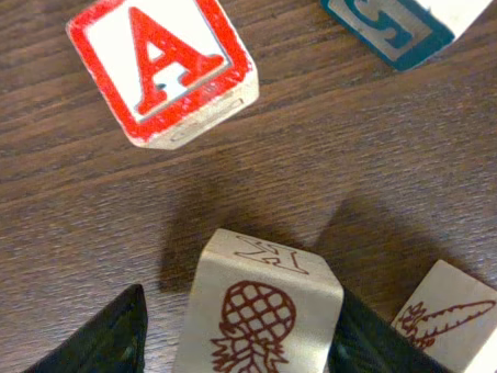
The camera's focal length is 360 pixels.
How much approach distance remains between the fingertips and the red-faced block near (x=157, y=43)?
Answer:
0.9 cm.
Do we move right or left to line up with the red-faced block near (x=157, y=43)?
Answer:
Left.
